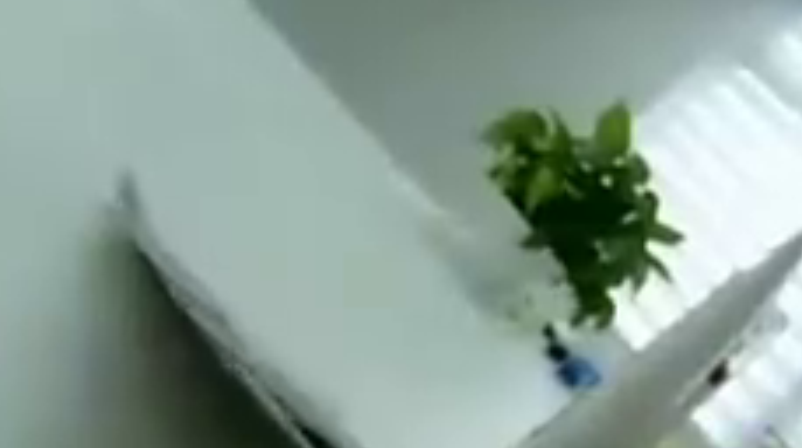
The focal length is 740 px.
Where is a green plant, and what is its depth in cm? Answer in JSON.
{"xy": [583, 194], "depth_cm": 111.4}
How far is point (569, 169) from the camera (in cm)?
113.6
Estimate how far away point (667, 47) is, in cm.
284.1
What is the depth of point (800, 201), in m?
2.521
